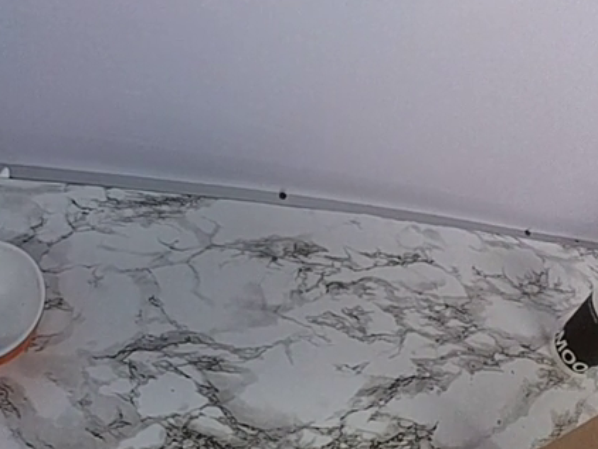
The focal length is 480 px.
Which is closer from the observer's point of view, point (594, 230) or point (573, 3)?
point (573, 3)

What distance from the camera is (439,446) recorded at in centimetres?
39.8

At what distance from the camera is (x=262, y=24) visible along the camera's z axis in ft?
1.455

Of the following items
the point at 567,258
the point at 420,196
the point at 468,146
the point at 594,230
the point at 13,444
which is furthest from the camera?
the point at 594,230

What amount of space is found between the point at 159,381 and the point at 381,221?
346 mm

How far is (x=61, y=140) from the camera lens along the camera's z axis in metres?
0.500

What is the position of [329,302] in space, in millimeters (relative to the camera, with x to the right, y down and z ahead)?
(31, 79, 484)

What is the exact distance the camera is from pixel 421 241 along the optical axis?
23.52 inches

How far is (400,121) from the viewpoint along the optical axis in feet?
1.795

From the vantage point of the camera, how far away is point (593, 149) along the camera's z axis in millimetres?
612

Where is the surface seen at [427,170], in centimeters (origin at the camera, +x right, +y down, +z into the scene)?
(16.7, -7.1, 60.8)

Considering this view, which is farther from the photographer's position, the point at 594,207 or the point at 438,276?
the point at 594,207

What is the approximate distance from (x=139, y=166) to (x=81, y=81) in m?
0.129

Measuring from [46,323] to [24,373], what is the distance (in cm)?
5.2

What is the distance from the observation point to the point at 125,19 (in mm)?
416

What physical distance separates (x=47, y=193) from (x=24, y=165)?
7.3cm

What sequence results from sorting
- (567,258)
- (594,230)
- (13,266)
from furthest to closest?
(594,230)
(567,258)
(13,266)

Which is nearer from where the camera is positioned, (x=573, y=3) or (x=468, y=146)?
(x=573, y=3)

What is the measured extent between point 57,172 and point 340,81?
1.113 feet

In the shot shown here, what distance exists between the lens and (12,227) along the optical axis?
43.2cm

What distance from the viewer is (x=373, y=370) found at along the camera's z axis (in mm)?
440

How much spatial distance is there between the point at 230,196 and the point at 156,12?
9.18 inches

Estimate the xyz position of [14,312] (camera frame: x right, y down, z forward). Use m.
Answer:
(-0.238, 0.071, 0.348)
